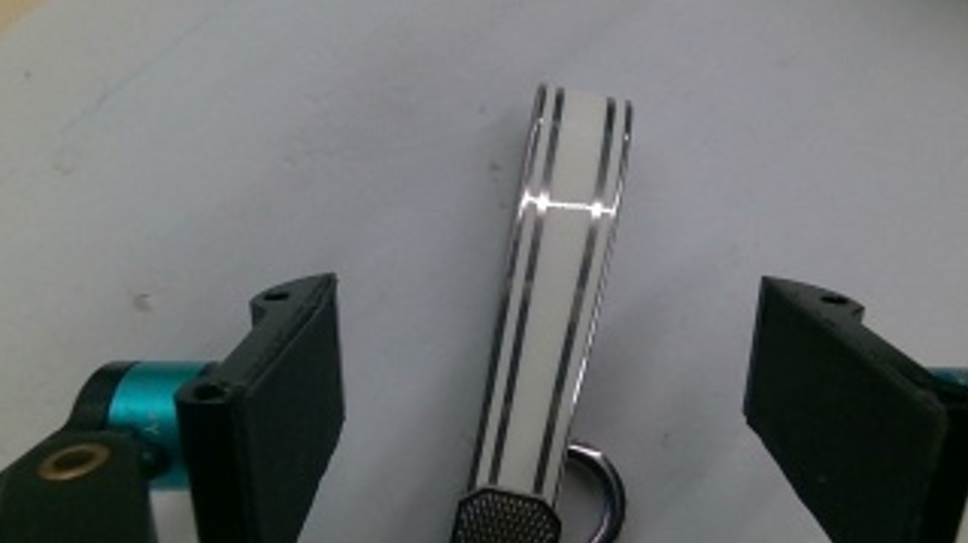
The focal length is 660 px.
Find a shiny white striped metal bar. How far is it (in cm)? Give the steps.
Position in the image: (578, 141)
Edges: (514, 489), (588, 95)
Span in the image = √((588 - 514)² + (489 - 95)²) = 401 px
Actual span ≈ 7.2 cm
Depth = focal length × actual span / span in the image = 660 × 7.2 / 401 = 11.9 cm
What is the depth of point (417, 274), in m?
0.125
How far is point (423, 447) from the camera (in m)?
0.117
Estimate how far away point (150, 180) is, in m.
0.127
